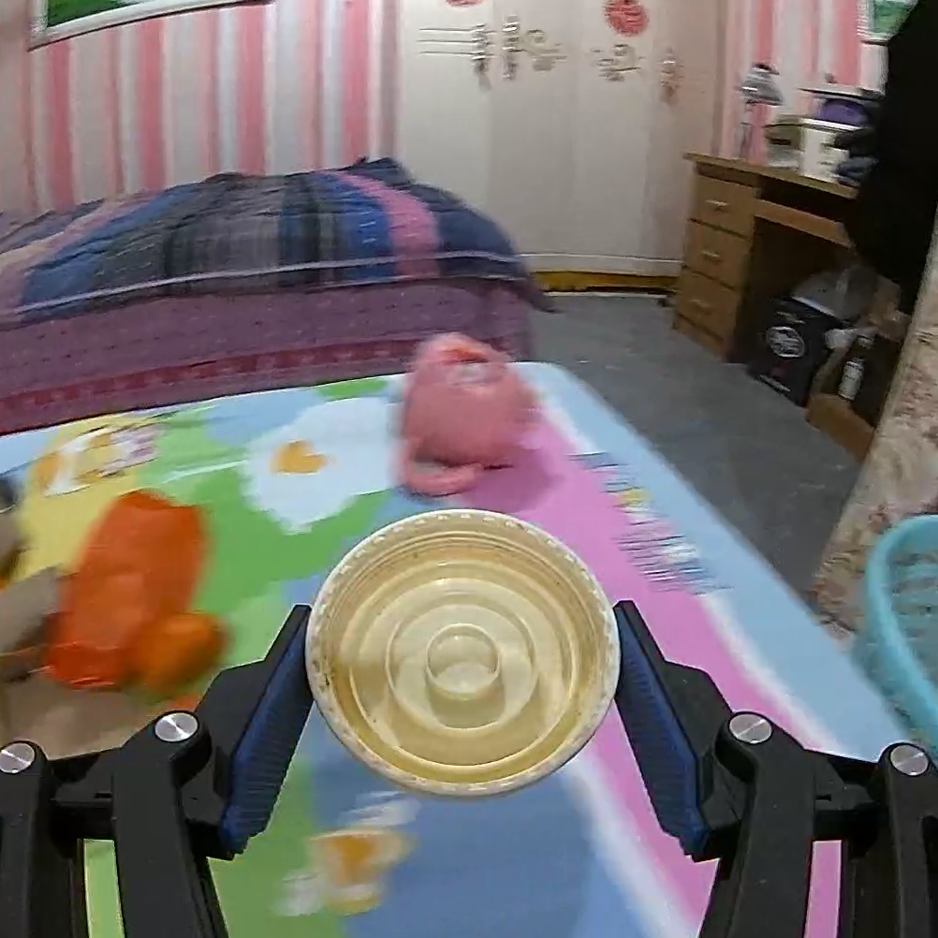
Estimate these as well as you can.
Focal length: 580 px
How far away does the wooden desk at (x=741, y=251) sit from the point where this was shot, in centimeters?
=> 175.1 centimeters.
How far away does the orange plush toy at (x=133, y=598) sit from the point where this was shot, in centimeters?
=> 22.4 centimeters.
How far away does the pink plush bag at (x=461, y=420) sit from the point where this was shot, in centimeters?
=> 34.3 centimeters.
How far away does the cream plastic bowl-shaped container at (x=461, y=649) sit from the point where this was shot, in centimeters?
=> 11.2 centimeters.
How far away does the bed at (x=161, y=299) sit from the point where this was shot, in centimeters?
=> 93.2 centimeters.
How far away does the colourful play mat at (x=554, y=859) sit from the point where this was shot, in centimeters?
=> 17.1 centimeters.
